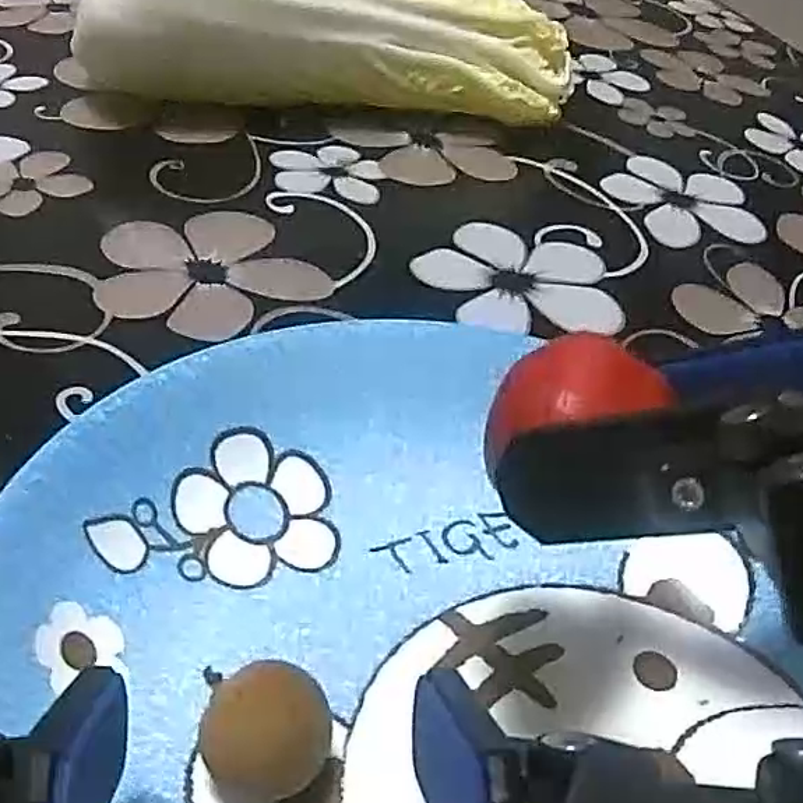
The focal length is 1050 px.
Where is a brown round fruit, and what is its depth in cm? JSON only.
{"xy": [270, 729], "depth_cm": 18.3}
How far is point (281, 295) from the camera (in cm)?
32.2
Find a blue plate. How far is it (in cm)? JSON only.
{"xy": [292, 496], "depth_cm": 24.7}
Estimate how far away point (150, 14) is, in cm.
35.9
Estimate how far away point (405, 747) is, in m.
0.205
